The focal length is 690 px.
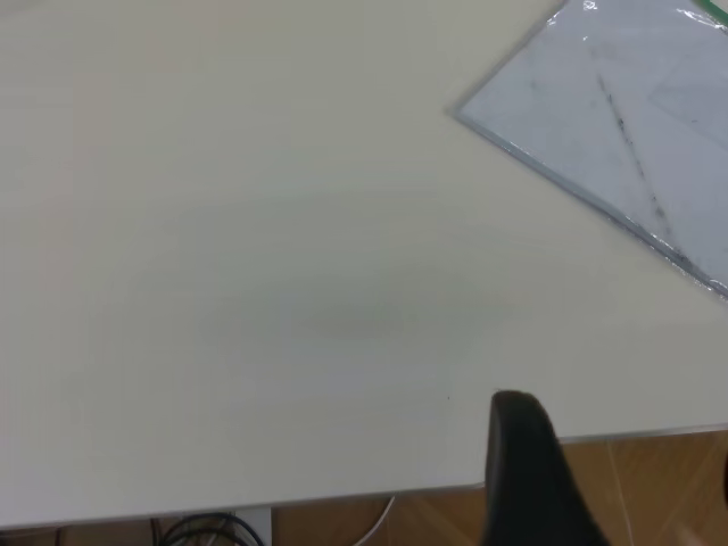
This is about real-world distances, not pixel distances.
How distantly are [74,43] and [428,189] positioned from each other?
33.6cm

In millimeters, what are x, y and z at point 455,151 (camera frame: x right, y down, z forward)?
(67, -103, 556)

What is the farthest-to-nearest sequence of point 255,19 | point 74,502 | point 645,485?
point 645,485, point 255,19, point 74,502

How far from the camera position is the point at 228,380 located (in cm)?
47.7

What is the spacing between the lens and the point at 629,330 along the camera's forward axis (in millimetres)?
490

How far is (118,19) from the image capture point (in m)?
0.619

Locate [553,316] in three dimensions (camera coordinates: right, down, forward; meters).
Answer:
(0.129, 0.025, 0.495)

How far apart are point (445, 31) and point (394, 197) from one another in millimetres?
175

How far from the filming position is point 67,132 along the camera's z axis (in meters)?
0.567

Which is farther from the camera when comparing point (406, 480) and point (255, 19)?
point (255, 19)

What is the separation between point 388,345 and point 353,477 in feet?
0.305

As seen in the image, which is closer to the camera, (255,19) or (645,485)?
(255,19)

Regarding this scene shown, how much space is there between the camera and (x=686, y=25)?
1.985 ft

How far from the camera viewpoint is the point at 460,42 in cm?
60.4

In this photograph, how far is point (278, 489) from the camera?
44.5cm

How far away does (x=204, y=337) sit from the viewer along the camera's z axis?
49.0cm

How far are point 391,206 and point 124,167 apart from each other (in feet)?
0.699

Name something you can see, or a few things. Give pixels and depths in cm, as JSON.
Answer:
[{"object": "bag", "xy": [636, 125], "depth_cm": 56.2}]
